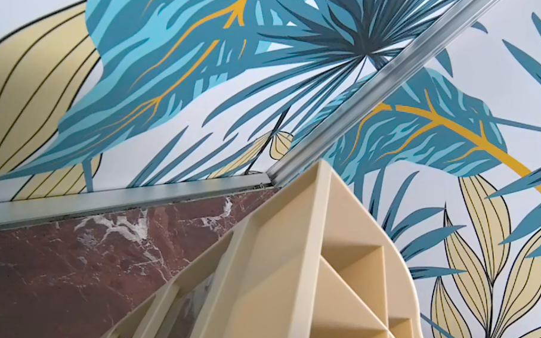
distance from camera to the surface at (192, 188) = 61 centimetres
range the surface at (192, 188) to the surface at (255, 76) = 20 centimetres
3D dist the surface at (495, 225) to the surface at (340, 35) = 38 centimetres
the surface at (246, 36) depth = 42 centimetres
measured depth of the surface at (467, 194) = 66 centimetres
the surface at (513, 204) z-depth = 63 centimetres
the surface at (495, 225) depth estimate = 64 centimetres
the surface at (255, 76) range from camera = 49 centimetres
